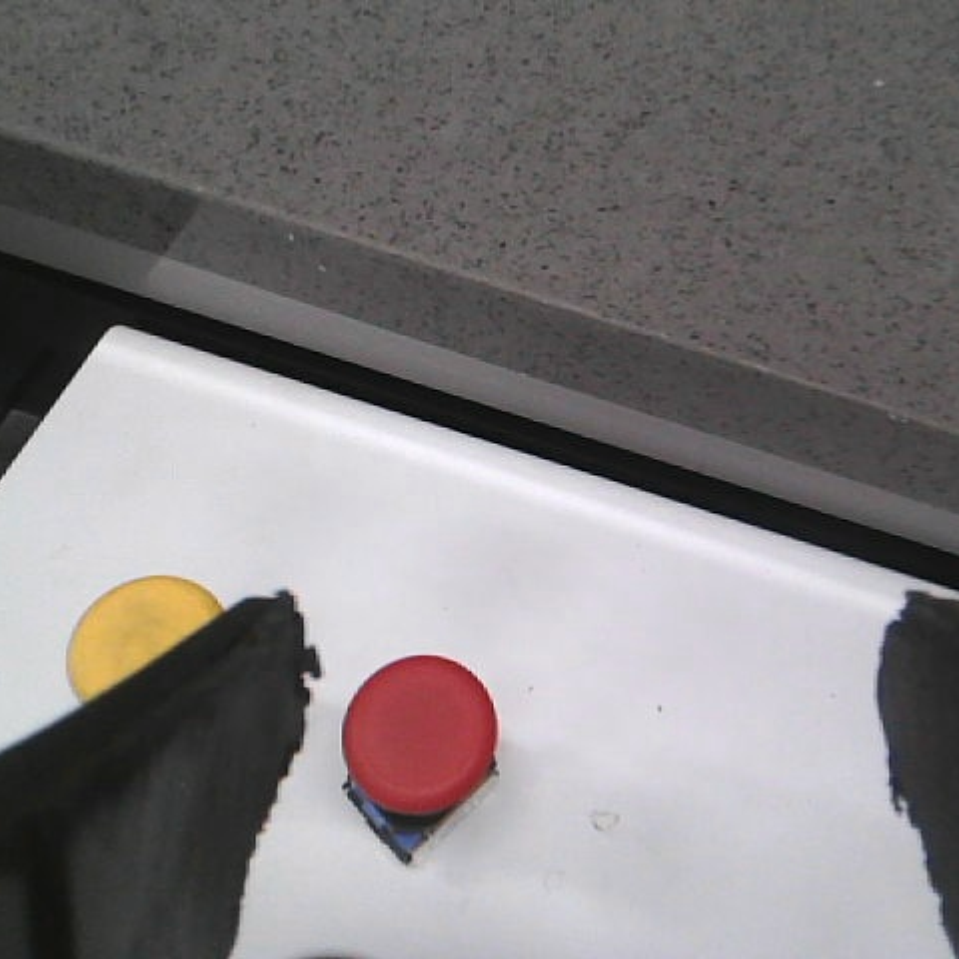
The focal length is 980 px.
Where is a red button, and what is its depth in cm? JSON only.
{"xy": [422, 730], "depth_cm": 24.5}
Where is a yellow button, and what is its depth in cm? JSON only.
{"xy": [142, 618], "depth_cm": 25.1}
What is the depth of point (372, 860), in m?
0.29
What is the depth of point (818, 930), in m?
0.30
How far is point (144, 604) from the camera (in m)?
0.25
